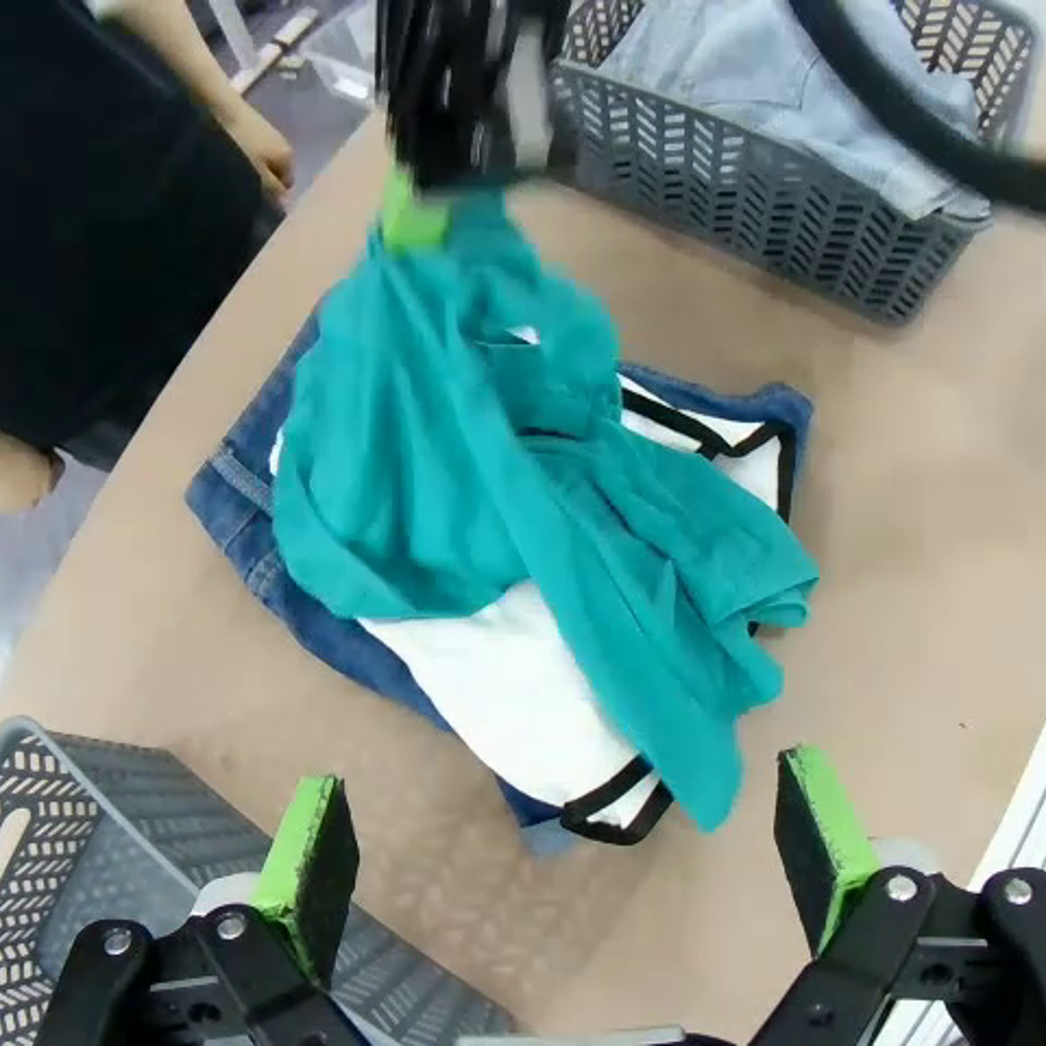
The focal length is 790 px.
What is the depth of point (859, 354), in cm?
44.5
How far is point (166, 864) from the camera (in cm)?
29.2
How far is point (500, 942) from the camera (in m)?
0.385
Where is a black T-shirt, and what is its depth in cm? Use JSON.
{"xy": [49, 208], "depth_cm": 44.9}
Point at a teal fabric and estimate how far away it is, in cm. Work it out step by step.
Position in the image: (460, 463)
Edge pixels: (316, 346), (795, 624)
Apparent size = √((795 - 316)² + (624 - 346)²) = 554 px
True size ≈ 27.9 cm
Distance = focal length × true size / apparent size = 790 × 27.9 / 554 = 39.8 cm
